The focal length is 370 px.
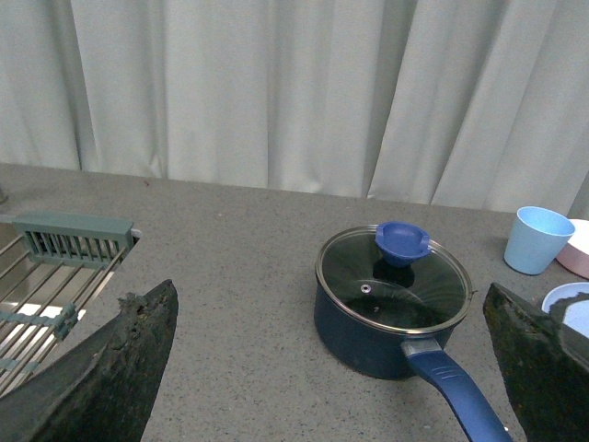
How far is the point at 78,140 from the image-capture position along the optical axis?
0.747 metres

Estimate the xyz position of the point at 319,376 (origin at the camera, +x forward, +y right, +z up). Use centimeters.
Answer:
(39.2, 2.8, -16.0)

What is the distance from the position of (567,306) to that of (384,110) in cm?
40.1

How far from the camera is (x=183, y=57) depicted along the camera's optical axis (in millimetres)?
612

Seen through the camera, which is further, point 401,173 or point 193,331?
point 401,173

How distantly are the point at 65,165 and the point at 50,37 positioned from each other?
9.73 inches

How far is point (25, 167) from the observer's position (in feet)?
2.508

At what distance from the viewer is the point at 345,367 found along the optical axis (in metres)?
0.402

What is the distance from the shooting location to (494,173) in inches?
26.38

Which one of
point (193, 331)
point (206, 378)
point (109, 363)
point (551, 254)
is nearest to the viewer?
point (109, 363)

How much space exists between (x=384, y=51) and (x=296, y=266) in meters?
0.369

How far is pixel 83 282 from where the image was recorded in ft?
1.927

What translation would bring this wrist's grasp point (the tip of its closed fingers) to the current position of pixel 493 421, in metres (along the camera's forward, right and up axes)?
(0.158, 0.132, -0.120)

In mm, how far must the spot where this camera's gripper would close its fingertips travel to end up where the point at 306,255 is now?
464

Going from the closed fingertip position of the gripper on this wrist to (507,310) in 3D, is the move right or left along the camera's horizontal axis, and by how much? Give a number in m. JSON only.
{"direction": "right", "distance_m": 0.042}

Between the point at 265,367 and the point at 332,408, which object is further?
the point at 265,367

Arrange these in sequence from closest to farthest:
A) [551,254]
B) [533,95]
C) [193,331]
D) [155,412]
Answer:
[155,412], [193,331], [551,254], [533,95]

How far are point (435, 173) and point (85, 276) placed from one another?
644 millimetres

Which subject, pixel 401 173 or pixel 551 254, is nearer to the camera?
pixel 551 254

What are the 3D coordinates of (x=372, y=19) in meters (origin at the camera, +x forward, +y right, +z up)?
(0.546, 0.117, 0.310)

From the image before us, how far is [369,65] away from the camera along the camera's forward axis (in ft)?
1.906

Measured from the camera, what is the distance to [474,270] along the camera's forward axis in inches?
22.34

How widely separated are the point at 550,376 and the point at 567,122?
70.1cm

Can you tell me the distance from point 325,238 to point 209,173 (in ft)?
0.931

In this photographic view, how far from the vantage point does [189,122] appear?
2.225ft

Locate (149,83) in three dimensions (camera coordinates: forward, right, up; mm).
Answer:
(660, -261, 259)

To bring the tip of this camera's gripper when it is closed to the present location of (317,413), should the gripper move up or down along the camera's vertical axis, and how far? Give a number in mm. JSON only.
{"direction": "down", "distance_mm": 164}
